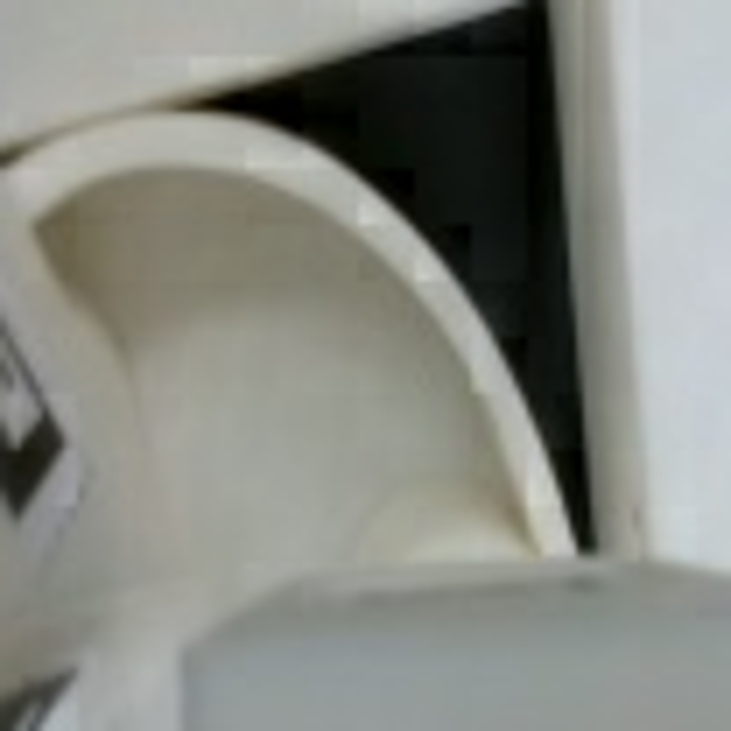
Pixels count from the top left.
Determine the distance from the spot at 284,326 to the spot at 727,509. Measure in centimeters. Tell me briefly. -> Roughly 5.5 centimeters in a straight line.
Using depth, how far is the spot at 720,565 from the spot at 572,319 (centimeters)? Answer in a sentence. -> The distance is about 3.4 centimeters.
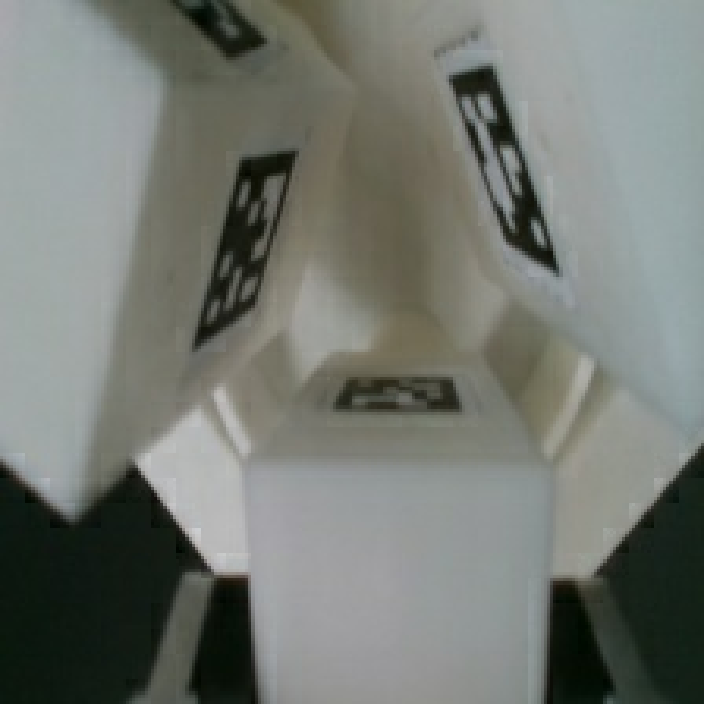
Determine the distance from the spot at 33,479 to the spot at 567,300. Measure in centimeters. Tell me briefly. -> Roughly 7.2 centimeters in a straight line.
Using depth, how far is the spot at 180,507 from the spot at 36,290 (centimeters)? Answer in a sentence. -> The distance is about 8.5 centimeters.
